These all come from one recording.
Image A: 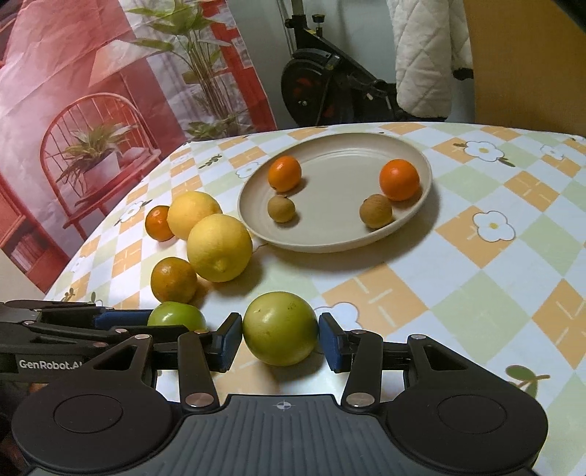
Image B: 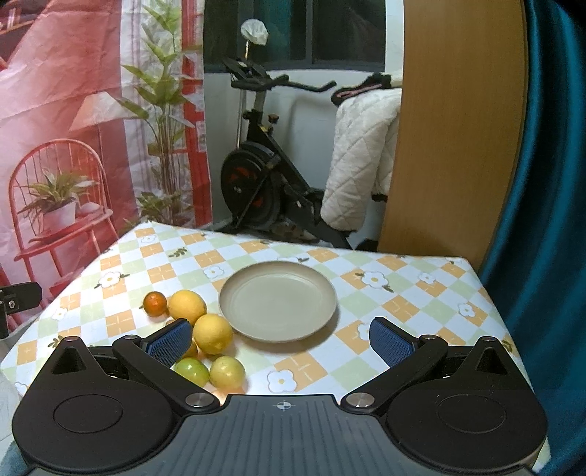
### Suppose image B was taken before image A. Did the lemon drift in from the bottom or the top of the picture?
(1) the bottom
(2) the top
1

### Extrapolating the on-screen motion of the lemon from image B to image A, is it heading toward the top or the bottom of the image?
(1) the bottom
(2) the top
2

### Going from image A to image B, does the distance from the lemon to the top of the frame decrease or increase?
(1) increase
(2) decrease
1

